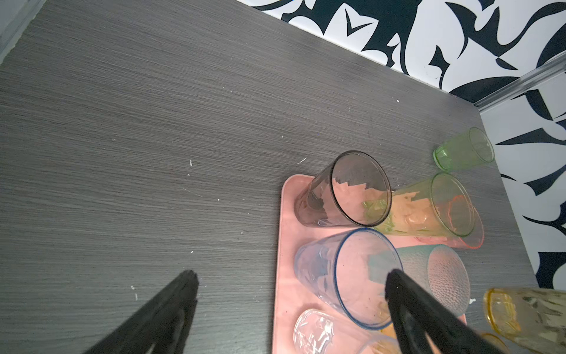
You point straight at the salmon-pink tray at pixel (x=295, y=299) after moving 1.1 cm to the right and 20.3 cm down.
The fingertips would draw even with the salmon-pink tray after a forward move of 11.8 cm.
